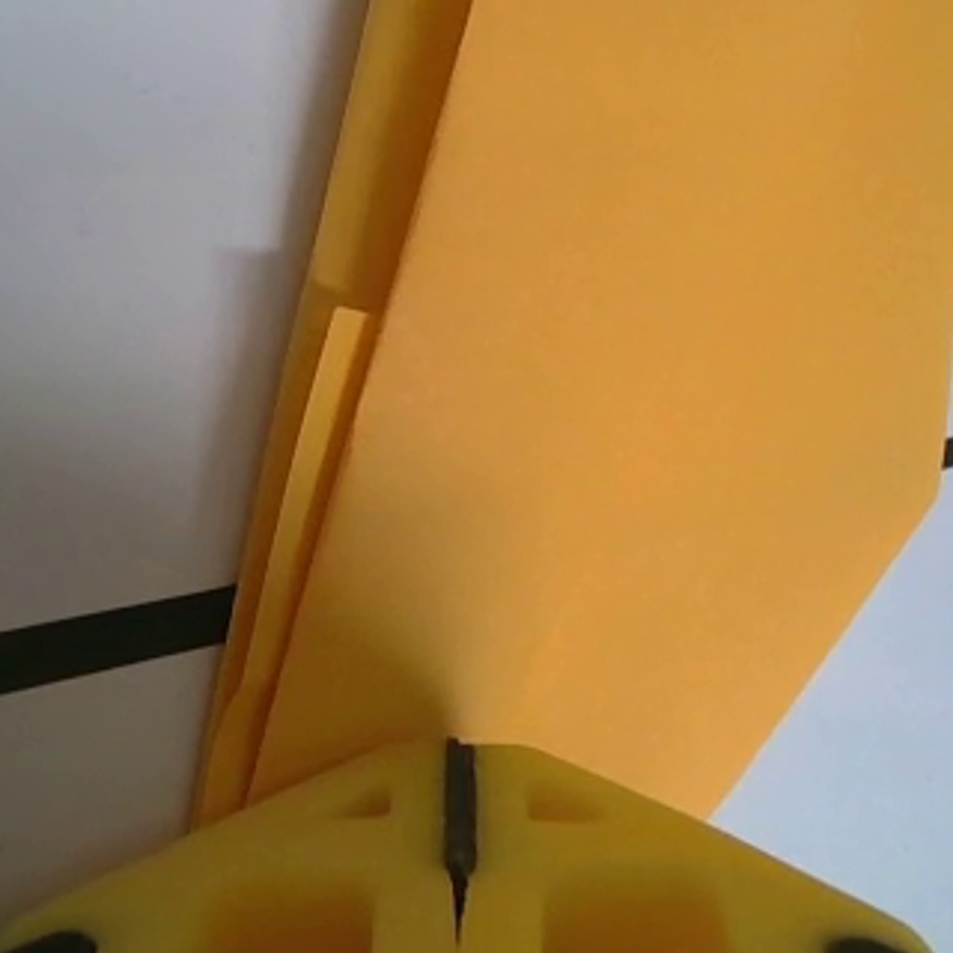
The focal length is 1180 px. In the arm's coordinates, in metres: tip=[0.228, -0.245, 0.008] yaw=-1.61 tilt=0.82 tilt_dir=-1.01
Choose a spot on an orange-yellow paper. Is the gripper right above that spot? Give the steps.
Orange-yellow paper: pixel (635, 412)
Where the gripper would land: (423, 789)
Error right in the picture: about 0.025 m
Error up in the picture: about 0.030 m
Picture right, in the arm's axes = (cos(yaw), sin(yaw)) = (cos(-1.61), sin(-1.61)) = (-0.039, -0.999)
Picture up, in the arm's axes = (-sin(yaw), cos(yaw)) = (0.999, -0.039)
Move = error right * picture right + error up * picture up = 0.025 * (-0.039, -0.999) + 0.030 * (0.999, -0.039) = (0.029, -0.026) m
Target = tip + move = (0.228, -0.245) + (0.029, -0.026) = (0.257, -0.271) m
Length of the move = sqrt(0.029^2 + (-0.026)^2) = 0.039 m
Lined up (within 0.02 m)? 0.039 >= 0.02, so no
